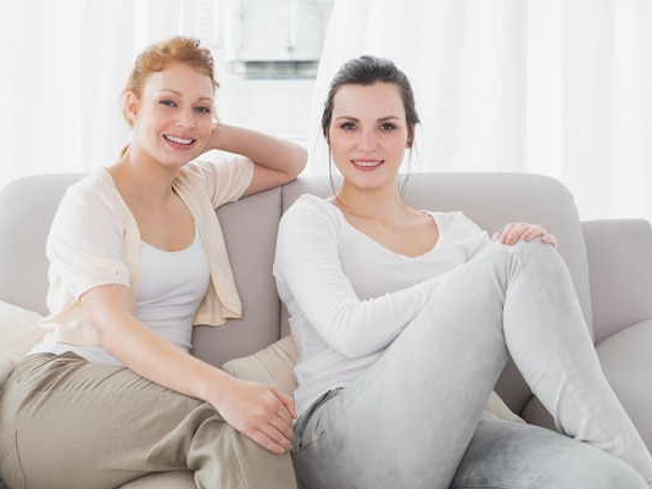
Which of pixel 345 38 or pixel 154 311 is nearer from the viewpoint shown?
pixel 154 311

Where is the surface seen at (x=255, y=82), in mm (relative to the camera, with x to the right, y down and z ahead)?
(-260, -596, 3103)

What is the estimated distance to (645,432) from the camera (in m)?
1.60

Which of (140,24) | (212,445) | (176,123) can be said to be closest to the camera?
(212,445)

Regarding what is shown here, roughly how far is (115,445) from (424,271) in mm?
772

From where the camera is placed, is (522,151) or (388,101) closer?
(388,101)

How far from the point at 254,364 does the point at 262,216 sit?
15.5 inches

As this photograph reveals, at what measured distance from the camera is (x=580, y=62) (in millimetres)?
2793

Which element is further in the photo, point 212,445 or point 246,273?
point 246,273

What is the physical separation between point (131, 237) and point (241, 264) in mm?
336

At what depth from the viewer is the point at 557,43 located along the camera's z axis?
110 inches

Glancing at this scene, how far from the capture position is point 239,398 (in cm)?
144

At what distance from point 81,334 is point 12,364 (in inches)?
5.7

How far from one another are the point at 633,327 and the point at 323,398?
86cm

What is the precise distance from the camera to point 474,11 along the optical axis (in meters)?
2.74

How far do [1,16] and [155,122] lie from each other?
3.87 feet

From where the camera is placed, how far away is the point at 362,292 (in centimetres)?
181

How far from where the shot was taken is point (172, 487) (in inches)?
53.2

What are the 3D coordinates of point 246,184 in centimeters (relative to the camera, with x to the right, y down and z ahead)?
(-19, -14, 204)

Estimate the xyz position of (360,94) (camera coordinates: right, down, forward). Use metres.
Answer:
(0.08, -0.34, 1.92)

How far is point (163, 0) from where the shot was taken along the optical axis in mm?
2603

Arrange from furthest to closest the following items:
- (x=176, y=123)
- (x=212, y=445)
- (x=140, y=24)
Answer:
(x=140, y=24)
(x=176, y=123)
(x=212, y=445)

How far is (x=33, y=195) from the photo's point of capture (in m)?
2.04
